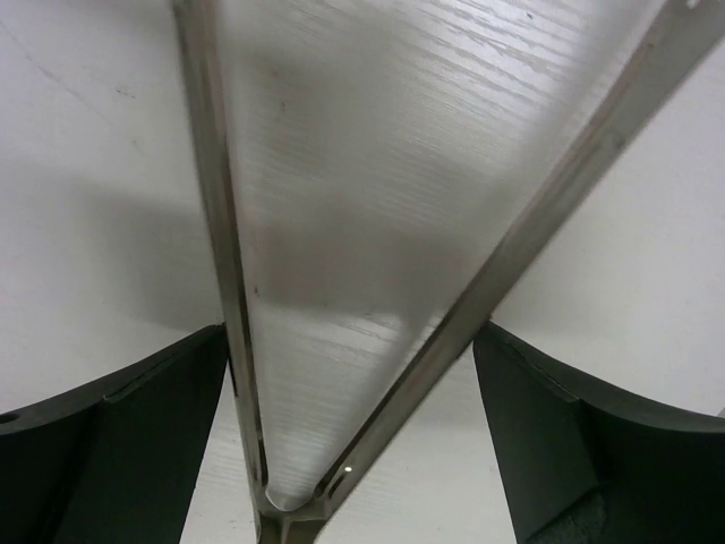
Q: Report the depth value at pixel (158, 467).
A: 10.1 cm
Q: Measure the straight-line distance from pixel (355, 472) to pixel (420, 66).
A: 15.0 cm
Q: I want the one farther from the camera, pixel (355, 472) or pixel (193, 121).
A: pixel (355, 472)
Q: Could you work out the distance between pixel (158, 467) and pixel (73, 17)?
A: 11.0 cm
